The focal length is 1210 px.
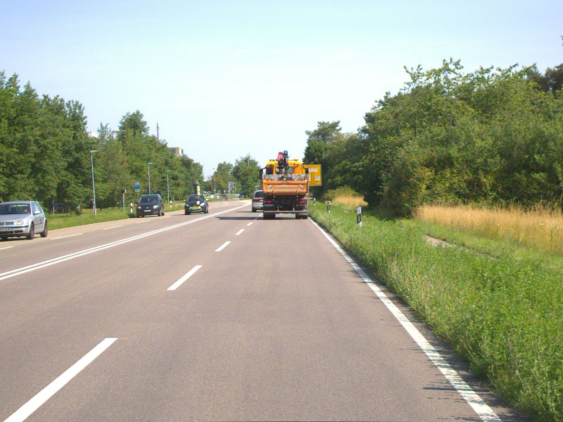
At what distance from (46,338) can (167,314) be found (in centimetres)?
264

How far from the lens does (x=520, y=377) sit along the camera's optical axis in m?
8.86

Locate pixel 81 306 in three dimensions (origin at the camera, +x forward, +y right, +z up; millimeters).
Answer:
(15948, -2638, -1247)

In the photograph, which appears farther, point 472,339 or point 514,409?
point 472,339

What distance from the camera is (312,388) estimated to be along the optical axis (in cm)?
939

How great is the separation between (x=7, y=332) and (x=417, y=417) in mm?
6146

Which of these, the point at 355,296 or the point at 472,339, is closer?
the point at 472,339

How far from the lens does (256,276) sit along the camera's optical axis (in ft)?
69.8

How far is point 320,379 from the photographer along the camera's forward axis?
9.80 m

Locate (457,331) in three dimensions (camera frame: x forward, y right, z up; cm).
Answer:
(1172, 171, -116)

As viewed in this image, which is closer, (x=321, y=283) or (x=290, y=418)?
(x=290, y=418)

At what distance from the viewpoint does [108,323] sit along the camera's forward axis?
13.8 meters

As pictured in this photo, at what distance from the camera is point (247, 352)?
1137 centimetres

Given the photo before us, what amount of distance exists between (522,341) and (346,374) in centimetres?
193

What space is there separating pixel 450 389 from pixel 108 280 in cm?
1141

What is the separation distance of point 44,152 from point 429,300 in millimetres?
65756

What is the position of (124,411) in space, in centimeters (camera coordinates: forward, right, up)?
(839, -109, -139)

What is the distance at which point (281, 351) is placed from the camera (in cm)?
1147

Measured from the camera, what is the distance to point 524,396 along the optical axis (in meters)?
8.31

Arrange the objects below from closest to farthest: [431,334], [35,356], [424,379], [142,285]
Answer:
[424,379] → [35,356] → [431,334] → [142,285]

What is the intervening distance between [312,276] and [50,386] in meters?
12.0

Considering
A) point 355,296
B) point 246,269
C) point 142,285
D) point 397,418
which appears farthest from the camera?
point 246,269

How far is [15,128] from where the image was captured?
250ft
